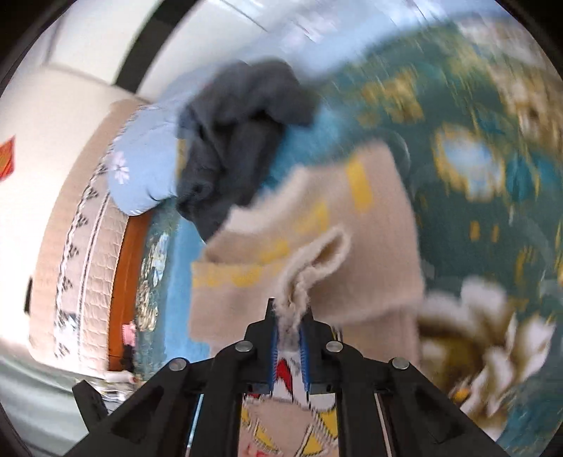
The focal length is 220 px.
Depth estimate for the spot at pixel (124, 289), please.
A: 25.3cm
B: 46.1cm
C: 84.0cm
C
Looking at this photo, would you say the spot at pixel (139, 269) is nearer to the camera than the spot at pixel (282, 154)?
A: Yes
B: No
B
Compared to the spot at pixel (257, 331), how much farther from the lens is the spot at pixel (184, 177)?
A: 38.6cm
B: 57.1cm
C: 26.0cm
C
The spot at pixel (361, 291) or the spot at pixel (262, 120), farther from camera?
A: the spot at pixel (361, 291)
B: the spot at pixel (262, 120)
B
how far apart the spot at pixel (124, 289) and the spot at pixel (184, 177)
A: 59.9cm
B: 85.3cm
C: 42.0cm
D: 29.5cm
B
